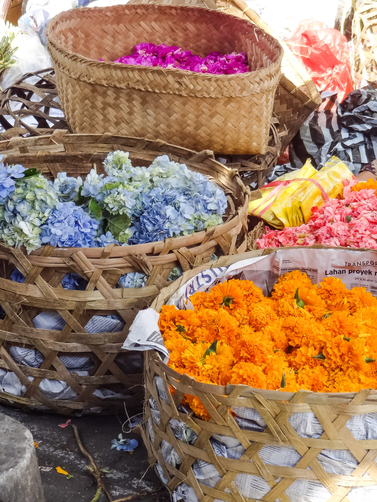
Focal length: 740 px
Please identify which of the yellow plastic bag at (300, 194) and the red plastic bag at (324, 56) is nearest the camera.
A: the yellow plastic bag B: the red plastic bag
A
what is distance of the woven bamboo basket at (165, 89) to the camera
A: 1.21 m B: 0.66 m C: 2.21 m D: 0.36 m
A
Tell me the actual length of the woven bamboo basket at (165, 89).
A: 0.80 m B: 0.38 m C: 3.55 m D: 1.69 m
B
